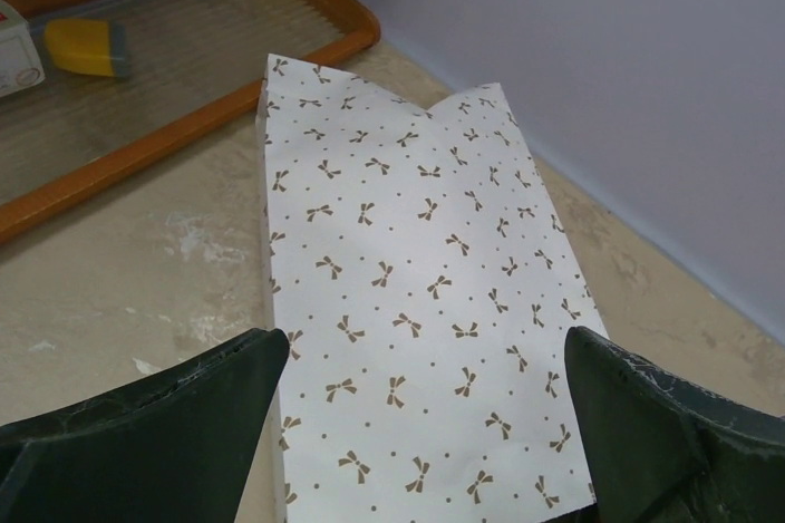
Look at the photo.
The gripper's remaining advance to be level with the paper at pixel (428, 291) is 11 cm.
